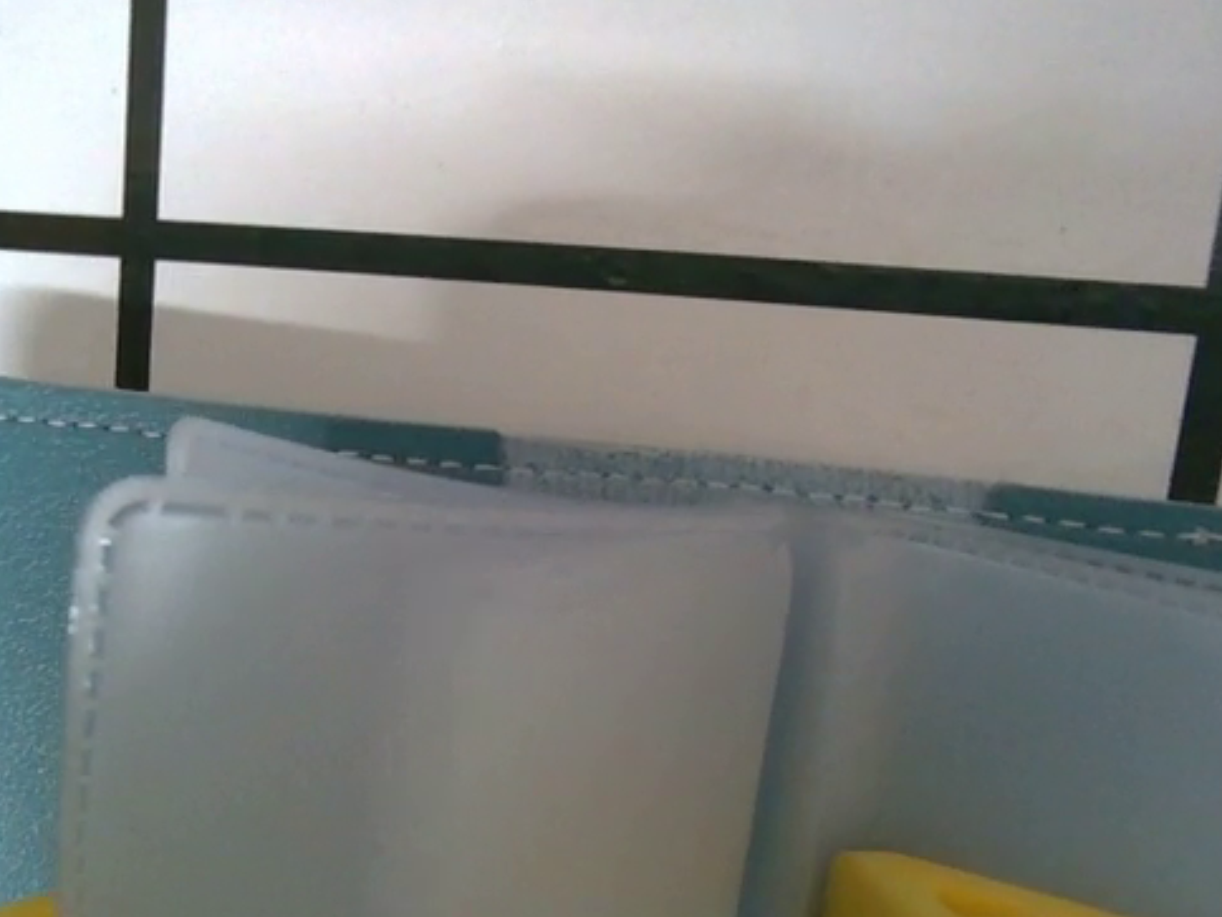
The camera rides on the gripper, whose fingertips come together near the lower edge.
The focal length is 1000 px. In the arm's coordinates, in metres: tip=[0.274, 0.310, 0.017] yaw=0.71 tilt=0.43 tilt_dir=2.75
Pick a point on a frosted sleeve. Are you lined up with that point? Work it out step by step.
Frosted sleeve: at (420, 812)
Spot straight below the gripper: (513, 912)
Gap right in the image ≈ 0.000 m
Gap up in the image ≈ 0.020 m
Image right, in the arm's axes = (cos(yaw), sin(yaw)) = (cos(0.71), sin(0.71)) = (0.758, 0.652)
Image up, in the arm's axes = (-sin(yaw), cos(yaw)) = (-0.652, 0.758)
Move = gap right × image right + gap up × image up = 0.000 × (0.758, 0.652) + 0.020 × (-0.652, 0.758) = (-0.013, 0.015) m
Target = tip + move = (0.274, 0.310) + (-0.013, 0.015) = (0.261, 0.325) m
Length of the move = √((-0.013)² + 0.015²) = 0.01985 m
Lined up (within 0.02 m)? 0.01985 < 0.02, so yes
